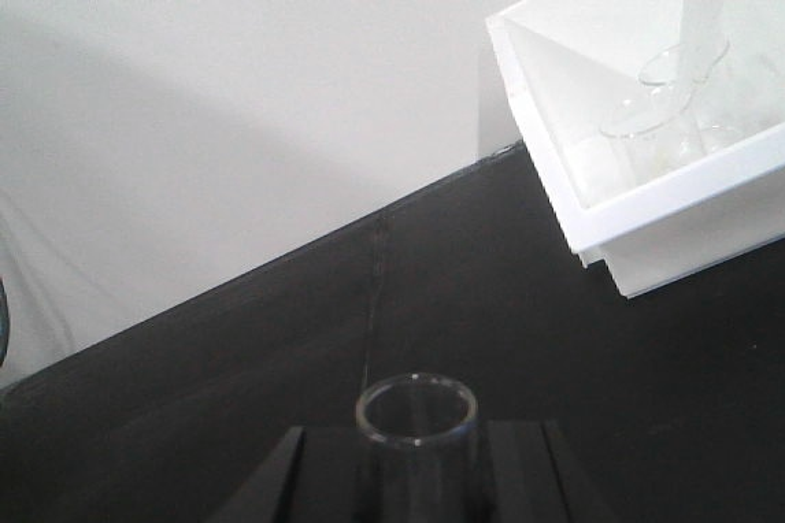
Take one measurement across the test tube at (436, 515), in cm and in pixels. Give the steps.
Physical size ~ 1.4 cm
Edge pixels: (372, 517), (472, 514)
Size in pixels = sqrt((472 - 372)**2 + (517 - 514)**2) = 100 px
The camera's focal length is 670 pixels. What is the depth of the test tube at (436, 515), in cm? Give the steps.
Distance = focal length * physical size / size in pixels = 670 * 1.4 / 100 = 9.4 cm
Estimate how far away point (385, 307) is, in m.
0.484
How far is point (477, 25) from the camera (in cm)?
52.2
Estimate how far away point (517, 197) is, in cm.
50.8
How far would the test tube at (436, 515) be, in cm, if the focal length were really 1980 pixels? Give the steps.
Distance = focal length * physical size / size in pixels = 1980 * 1.4 / 100 = 27.7 cm
